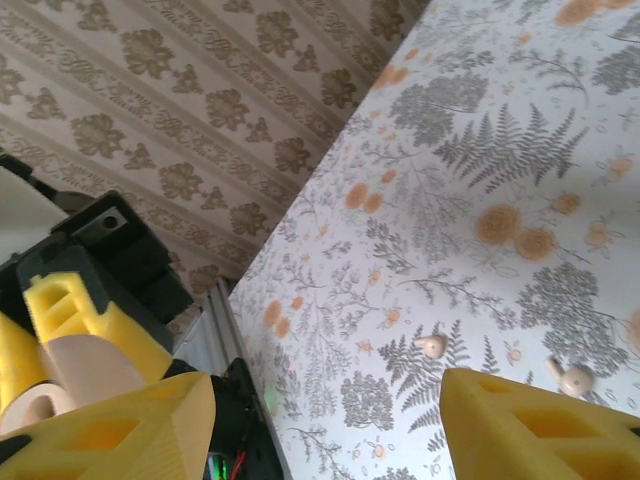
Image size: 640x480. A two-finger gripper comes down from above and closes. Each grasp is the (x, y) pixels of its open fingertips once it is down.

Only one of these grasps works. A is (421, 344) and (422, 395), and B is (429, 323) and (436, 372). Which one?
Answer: B

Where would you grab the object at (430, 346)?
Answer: [[424, 362], [441, 329]]

